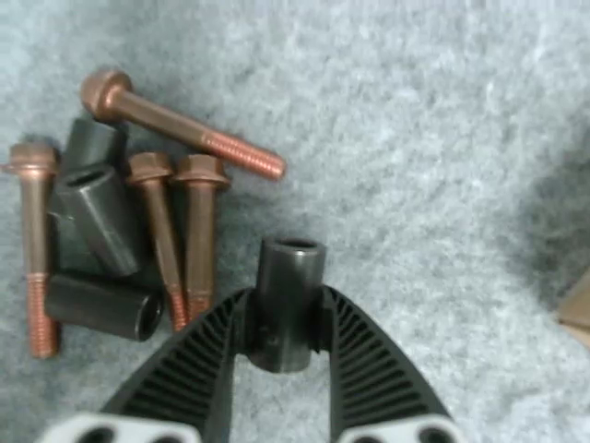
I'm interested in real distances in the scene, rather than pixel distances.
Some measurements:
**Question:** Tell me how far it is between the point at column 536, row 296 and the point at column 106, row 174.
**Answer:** 14.4 centimeters

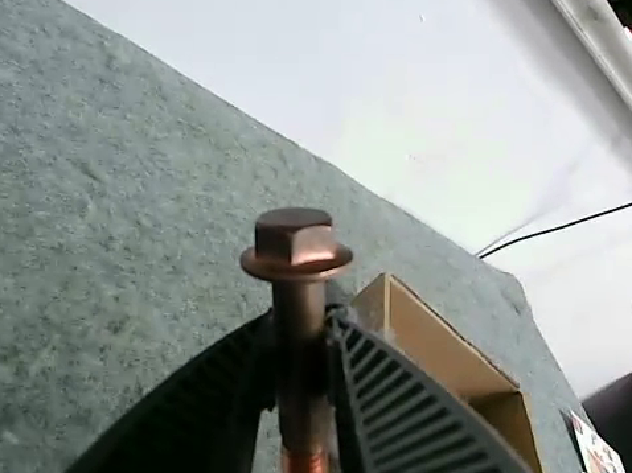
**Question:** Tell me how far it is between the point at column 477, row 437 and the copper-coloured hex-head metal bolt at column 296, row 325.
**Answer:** 4.4 centimeters

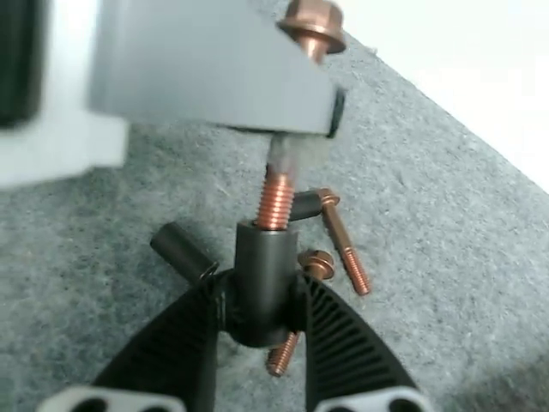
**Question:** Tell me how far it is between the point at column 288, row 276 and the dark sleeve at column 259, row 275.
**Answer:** 0.9 centimeters

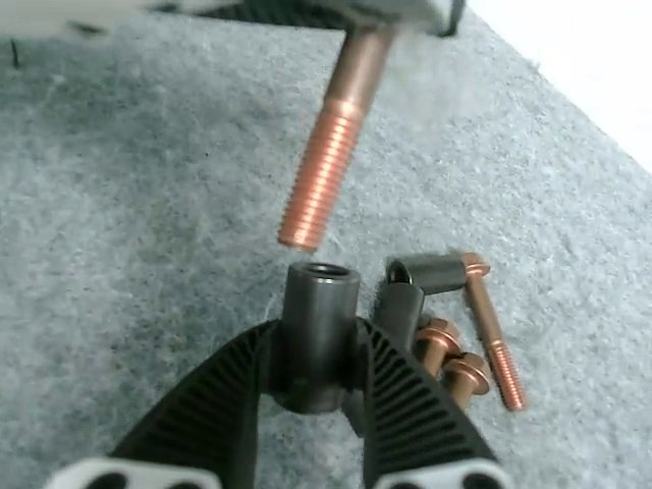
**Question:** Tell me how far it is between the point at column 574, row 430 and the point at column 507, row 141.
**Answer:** 20.7 centimeters

